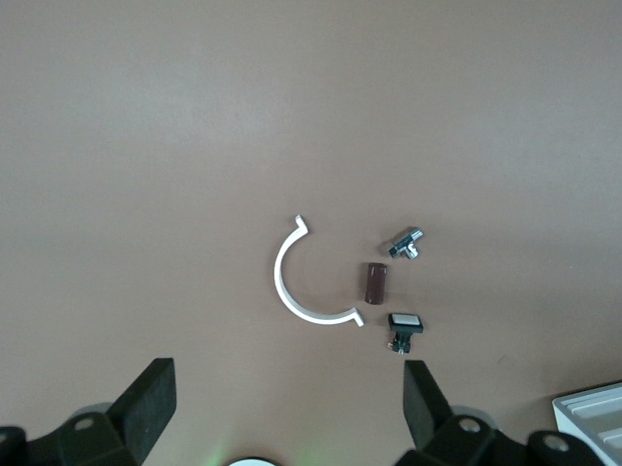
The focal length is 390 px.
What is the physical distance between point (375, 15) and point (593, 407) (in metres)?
0.702

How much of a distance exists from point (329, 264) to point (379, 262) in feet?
0.260

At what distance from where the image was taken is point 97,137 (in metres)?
0.595

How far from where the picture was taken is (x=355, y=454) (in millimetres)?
677

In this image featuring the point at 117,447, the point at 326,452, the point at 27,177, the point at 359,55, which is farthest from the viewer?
the point at 326,452

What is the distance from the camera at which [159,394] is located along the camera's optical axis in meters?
0.137

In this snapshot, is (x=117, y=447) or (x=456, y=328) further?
(x=456, y=328)

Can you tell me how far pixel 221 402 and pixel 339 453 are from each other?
225mm

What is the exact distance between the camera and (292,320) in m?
0.636

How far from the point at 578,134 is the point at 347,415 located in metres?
0.579

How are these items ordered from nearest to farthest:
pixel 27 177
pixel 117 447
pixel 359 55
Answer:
pixel 117 447 → pixel 359 55 → pixel 27 177

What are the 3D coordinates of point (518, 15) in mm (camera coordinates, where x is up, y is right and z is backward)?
(309, 294, -545)

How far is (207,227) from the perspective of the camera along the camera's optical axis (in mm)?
614

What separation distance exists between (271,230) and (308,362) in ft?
0.760

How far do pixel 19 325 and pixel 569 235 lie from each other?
911 millimetres

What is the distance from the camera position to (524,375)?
0.641m

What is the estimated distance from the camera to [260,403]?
2.182 ft

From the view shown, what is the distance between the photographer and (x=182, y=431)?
26.78 inches

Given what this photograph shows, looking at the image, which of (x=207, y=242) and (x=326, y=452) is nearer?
(x=207, y=242)

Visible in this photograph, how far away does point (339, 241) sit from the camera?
611mm

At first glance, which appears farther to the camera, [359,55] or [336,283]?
[336,283]

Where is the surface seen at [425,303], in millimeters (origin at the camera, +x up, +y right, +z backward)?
(-114, 184, -624)

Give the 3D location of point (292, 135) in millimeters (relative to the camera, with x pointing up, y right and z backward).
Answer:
(147, -27, -585)
